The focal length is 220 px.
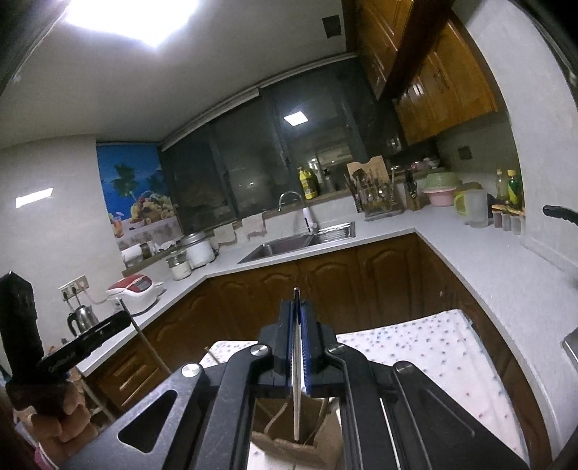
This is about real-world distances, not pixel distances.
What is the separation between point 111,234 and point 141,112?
1.07 metres

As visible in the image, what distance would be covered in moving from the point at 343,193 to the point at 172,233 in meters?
1.76

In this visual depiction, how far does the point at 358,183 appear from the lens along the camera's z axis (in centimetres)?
144.2

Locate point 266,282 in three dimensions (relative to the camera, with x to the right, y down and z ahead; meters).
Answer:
(-0.179, 0.225, 1.432)

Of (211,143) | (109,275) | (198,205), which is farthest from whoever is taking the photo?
(198,205)

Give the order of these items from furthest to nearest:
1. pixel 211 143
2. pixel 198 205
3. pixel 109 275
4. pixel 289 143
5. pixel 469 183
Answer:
1. pixel 198 205
2. pixel 211 143
3. pixel 289 143
4. pixel 109 275
5. pixel 469 183

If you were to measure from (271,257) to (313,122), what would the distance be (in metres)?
1.24

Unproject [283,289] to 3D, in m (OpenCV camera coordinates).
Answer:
(-0.070, 0.264, 1.416)

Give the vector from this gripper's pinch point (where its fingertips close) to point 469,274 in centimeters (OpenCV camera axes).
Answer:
(51.3, 4.2, 37.1)

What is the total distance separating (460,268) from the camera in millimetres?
552

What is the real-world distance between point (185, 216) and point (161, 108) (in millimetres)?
1228

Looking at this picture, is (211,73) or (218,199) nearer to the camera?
(211,73)

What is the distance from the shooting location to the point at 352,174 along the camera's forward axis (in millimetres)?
1481

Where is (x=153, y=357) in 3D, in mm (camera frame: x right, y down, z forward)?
(-782, 611, 944)

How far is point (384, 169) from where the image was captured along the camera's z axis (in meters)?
1.43

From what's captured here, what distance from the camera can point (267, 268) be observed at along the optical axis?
4.590 ft

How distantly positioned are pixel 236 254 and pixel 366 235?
110.0 cm

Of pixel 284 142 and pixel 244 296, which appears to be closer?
pixel 244 296

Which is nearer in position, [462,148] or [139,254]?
[462,148]

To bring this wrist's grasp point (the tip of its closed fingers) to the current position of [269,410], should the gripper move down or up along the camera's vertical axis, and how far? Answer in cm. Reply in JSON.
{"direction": "down", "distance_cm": 22.3}

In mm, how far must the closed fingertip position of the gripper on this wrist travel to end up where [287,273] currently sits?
1252

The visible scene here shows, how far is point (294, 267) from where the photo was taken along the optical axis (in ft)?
4.43

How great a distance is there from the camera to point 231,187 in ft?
6.84

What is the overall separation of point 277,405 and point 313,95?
2.12 m

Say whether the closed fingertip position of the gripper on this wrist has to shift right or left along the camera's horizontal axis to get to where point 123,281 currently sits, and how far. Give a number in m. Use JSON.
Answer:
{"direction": "left", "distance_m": 1.044}

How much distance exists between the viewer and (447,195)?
1.17m

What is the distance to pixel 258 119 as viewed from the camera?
1.83 m
